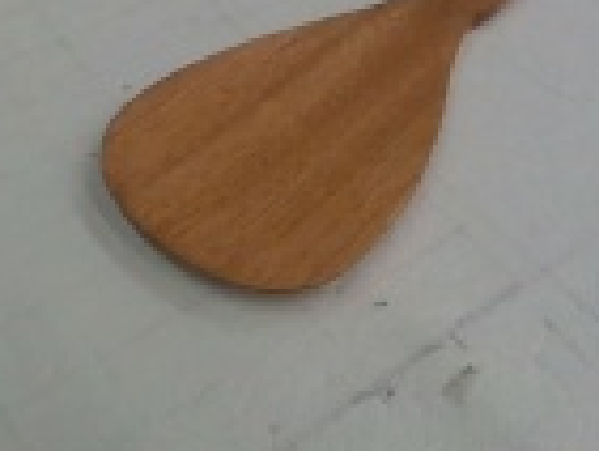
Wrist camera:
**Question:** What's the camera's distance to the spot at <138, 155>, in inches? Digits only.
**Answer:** 9.2

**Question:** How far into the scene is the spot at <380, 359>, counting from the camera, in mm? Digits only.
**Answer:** 217

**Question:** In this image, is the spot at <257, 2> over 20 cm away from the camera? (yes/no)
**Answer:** Yes.

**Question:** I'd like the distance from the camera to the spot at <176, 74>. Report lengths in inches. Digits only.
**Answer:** 9.9

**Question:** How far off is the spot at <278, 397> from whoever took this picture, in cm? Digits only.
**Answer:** 20.7

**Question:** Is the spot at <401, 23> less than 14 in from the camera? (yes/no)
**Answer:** Yes.

